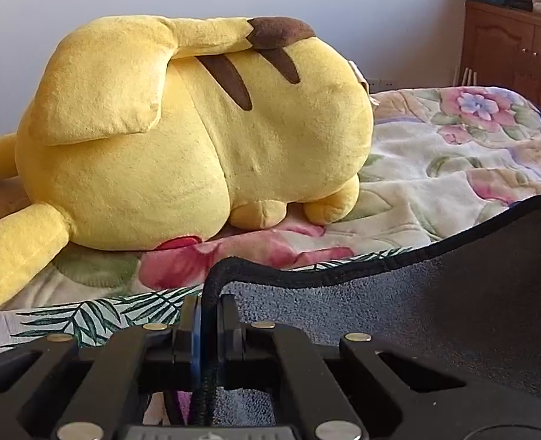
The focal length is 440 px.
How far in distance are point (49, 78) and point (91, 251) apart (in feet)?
0.540

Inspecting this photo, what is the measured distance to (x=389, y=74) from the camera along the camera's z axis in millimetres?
1565

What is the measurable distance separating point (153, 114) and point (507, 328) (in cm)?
30.4

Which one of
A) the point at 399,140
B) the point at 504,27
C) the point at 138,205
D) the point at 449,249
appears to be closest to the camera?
the point at 449,249

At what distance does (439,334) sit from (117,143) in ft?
0.937

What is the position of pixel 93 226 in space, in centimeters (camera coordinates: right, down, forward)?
(-15.4, 0.7, 36.1)

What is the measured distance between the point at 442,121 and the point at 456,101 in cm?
9.4

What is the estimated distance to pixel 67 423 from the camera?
58 mm

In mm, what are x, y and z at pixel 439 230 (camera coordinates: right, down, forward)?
(192, 13, 471)

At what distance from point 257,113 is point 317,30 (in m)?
1.138

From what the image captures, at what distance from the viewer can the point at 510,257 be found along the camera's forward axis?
0.738ft

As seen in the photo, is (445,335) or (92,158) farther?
(92,158)

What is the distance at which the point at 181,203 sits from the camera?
15.28 inches

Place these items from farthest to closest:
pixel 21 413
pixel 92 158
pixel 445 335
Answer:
pixel 92 158 > pixel 445 335 > pixel 21 413

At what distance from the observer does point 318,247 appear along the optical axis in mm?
431

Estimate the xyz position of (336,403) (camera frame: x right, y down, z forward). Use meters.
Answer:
(0.012, 0.031, 0.070)

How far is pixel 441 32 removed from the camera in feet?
5.031

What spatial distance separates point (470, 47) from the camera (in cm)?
155.0

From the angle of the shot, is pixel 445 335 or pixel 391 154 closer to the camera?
pixel 445 335

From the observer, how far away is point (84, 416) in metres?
0.061

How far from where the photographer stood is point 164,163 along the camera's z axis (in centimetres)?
37.3

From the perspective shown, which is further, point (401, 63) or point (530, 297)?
point (401, 63)

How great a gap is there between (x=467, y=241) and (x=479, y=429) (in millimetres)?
193
